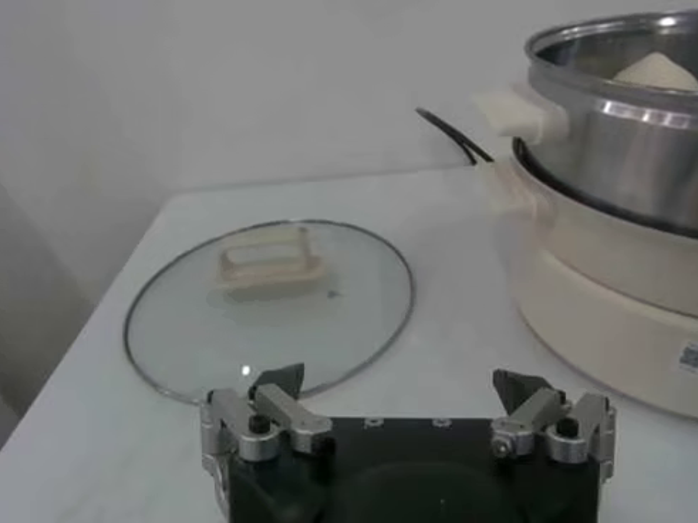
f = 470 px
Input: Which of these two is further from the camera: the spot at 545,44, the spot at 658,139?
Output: The spot at 545,44.
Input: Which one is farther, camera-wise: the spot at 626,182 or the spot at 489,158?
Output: The spot at 489,158.
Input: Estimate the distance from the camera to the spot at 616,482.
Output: 269 mm.
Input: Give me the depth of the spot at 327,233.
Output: 540 mm.
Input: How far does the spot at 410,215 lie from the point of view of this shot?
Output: 559 mm.
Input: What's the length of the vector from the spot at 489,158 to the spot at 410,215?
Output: 167 mm.
